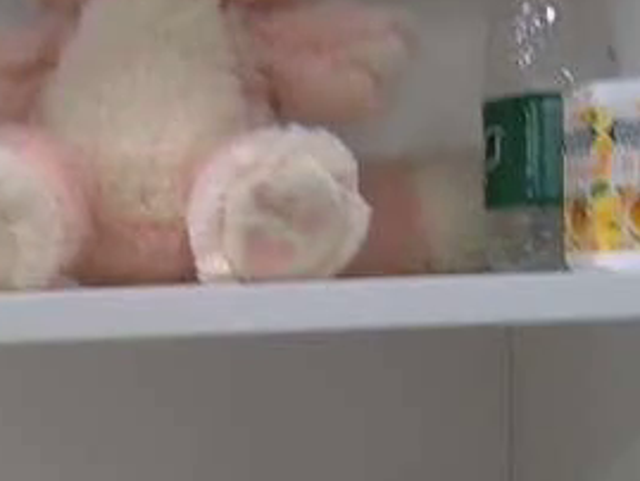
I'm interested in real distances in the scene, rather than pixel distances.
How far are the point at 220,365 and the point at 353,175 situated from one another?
0.240m

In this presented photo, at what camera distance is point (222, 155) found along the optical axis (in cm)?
37.6

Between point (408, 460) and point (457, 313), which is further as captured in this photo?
point (408, 460)

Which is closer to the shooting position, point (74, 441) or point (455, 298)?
point (455, 298)

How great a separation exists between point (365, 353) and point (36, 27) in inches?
10.94

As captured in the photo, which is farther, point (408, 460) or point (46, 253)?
point (408, 460)

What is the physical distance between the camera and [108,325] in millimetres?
336

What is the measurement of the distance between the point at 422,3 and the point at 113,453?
0.341m

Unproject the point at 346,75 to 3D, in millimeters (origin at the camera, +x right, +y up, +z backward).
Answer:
(11, 78, -465)

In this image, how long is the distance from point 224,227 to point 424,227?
0.197 metres

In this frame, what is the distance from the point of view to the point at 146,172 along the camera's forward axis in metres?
0.432

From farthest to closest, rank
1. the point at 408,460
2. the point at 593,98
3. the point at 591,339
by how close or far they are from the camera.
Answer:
the point at 408,460, the point at 591,339, the point at 593,98

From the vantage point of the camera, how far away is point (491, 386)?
613 mm

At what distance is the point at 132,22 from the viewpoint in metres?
0.460

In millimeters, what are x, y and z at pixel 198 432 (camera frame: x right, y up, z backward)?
(-77, -121, -575)

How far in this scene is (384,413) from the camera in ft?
1.964

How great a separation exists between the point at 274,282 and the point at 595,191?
5.76 inches

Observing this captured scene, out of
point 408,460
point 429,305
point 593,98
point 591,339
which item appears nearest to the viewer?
point 429,305

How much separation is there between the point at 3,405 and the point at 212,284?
0.251m

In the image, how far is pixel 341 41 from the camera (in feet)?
1.526

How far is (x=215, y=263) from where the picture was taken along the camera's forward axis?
371 millimetres

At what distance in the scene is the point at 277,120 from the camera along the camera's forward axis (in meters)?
0.491

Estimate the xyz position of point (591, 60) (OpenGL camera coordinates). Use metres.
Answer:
(0.130, 0.085, -0.480)
